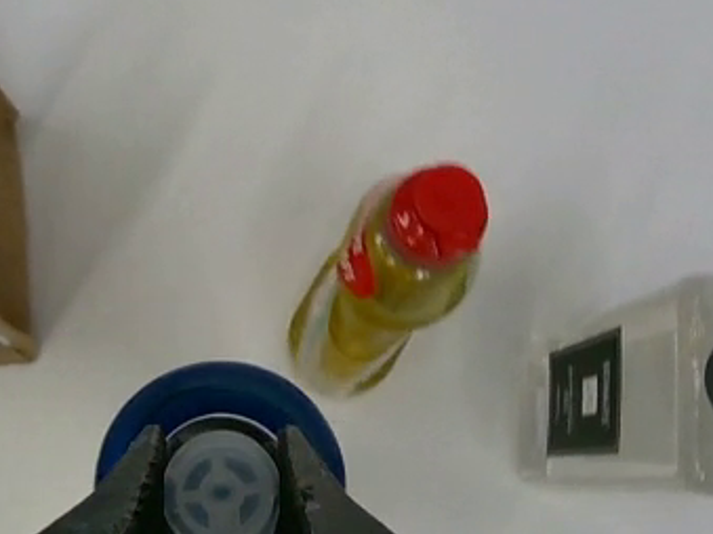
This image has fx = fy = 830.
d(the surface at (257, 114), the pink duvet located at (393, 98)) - no pink duvet in this image
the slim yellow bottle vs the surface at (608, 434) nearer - the slim yellow bottle
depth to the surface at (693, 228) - 483 mm
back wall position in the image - no back wall in view
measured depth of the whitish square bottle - 287 mm
